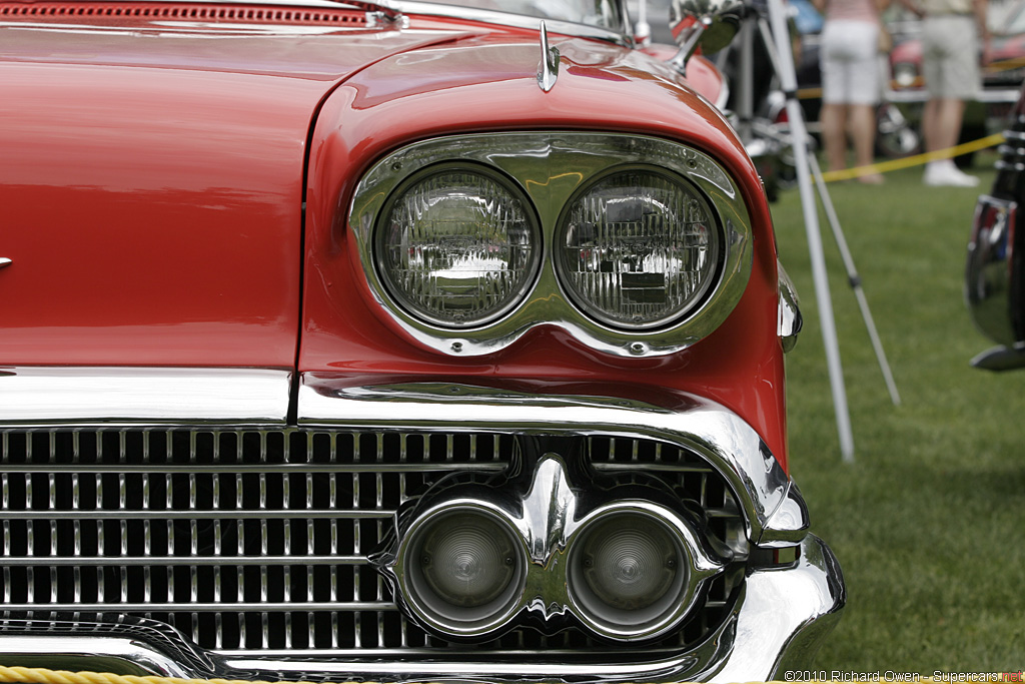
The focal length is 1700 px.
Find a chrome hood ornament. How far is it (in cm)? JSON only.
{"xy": [548, 62], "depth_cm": 153.6}
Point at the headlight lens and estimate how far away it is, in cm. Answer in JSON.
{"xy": [639, 249], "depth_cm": 152.6}
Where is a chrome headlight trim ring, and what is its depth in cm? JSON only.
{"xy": [549, 196], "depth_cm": 150.8}
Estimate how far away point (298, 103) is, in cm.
159.9
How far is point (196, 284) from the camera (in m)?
1.557
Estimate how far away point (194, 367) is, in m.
1.549
